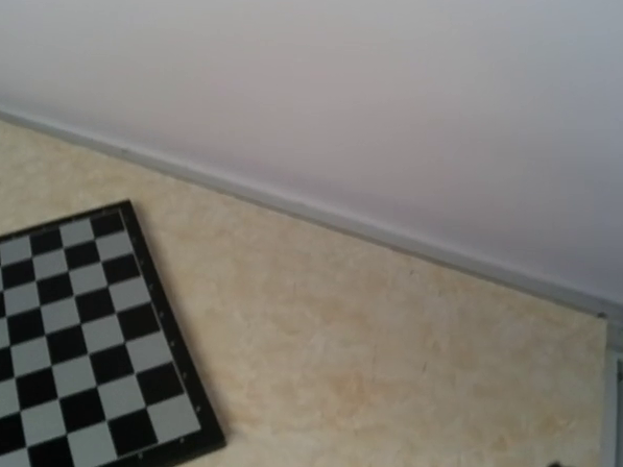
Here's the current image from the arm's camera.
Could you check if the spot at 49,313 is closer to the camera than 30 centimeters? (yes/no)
no
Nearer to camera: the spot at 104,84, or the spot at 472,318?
the spot at 472,318
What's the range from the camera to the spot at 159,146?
63.3 centimeters
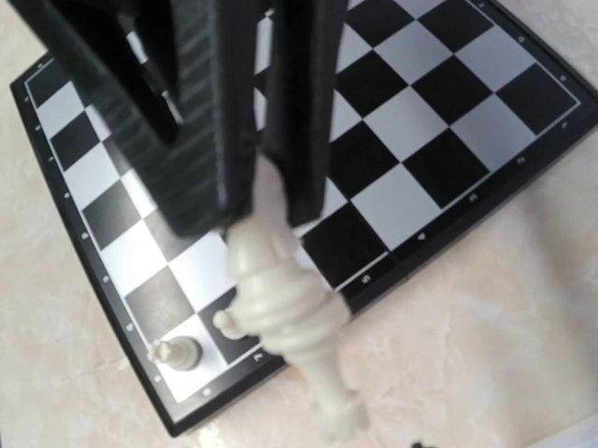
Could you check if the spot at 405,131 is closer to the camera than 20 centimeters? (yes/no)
no
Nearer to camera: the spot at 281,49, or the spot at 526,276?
the spot at 281,49
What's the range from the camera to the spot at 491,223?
23.1 centimeters
